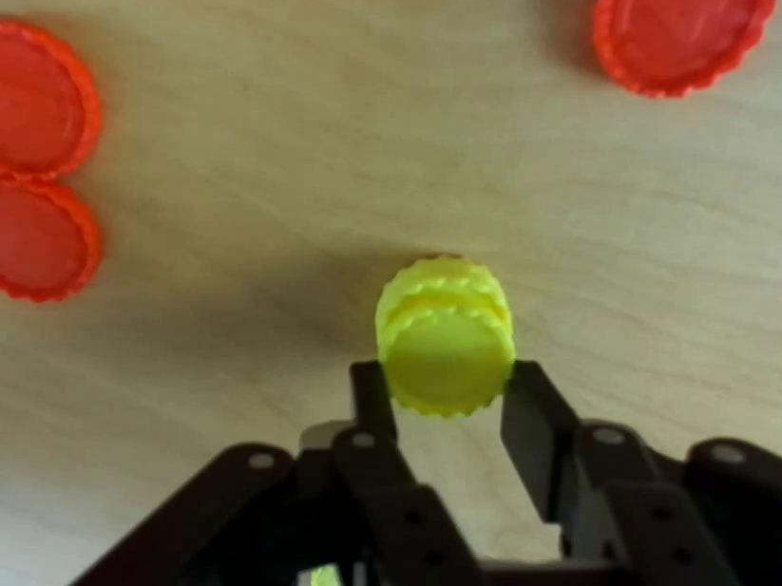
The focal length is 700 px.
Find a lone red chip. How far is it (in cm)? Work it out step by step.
Position in the image: (684, 28)
Opposite edges: (591, 36), (761, 36)
Span in the image = 761 - 591 = 170 px
Real span: about 3.1 cm
Depth = focal length * real span / span in the image = 700 * 3.1 / 170 = 12.8 cm
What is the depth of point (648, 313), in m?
0.177
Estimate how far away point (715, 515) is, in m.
0.117
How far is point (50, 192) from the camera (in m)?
0.152
